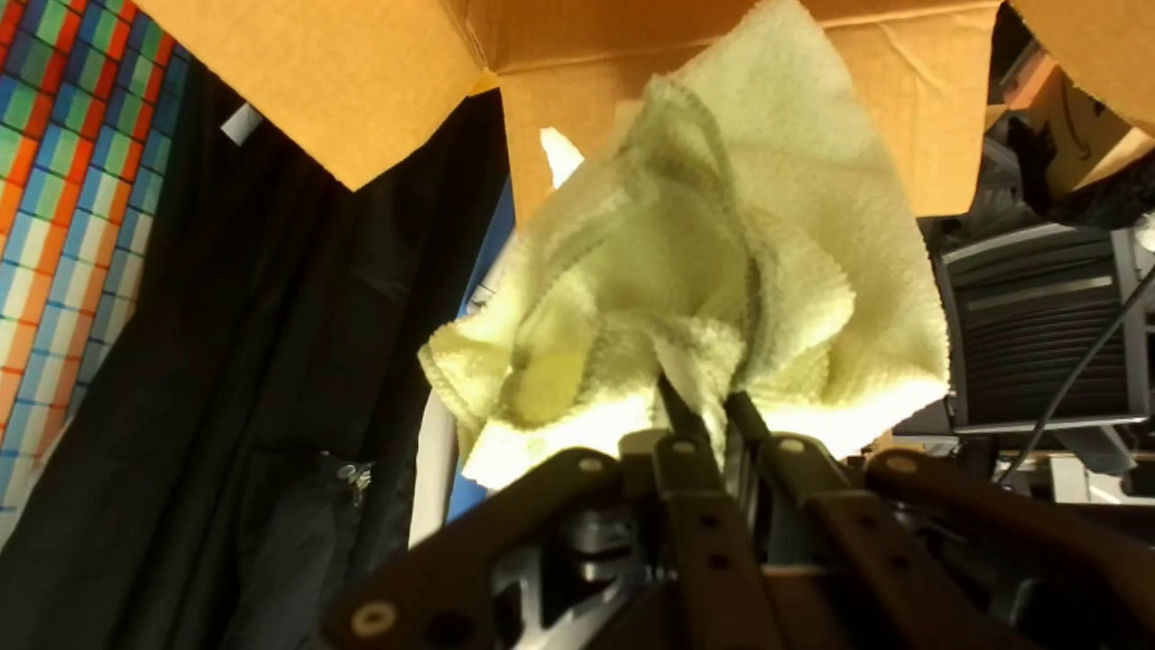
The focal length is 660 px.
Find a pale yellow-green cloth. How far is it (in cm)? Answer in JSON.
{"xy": [719, 267], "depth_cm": 15.9}
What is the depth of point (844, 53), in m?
0.353
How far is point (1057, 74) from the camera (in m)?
1.079
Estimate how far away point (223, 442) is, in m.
0.569
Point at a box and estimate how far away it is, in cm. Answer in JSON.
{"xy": [1093, 143], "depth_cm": 99.7}
